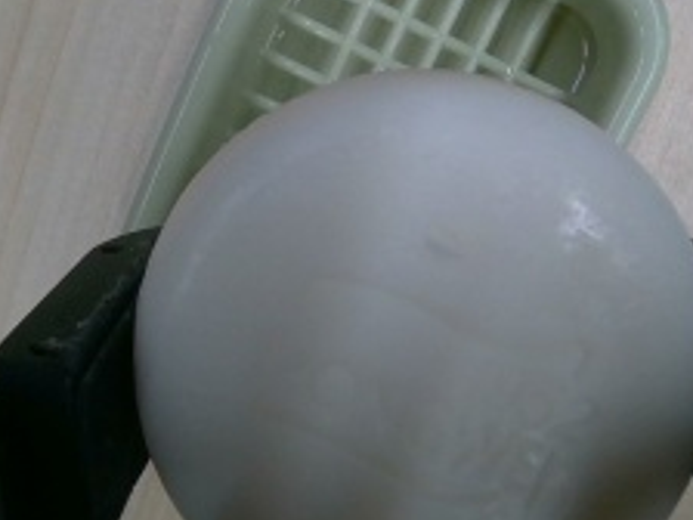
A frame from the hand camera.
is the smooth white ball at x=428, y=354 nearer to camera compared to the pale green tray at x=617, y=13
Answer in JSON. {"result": true}
